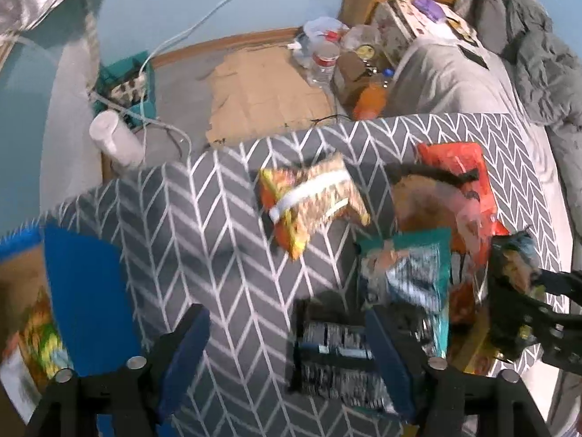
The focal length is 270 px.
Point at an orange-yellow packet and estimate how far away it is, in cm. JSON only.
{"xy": [314, 204], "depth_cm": 19.8}
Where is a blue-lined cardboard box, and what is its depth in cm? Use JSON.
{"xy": [83, 293], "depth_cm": 14.9}
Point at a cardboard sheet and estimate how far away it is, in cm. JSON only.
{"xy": [261, 93], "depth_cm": 104.2}
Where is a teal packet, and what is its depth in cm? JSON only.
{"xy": [412, 275], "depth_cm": 18.3}
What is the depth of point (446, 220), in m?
0.18
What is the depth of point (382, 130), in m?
0.27
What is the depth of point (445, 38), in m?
0.65
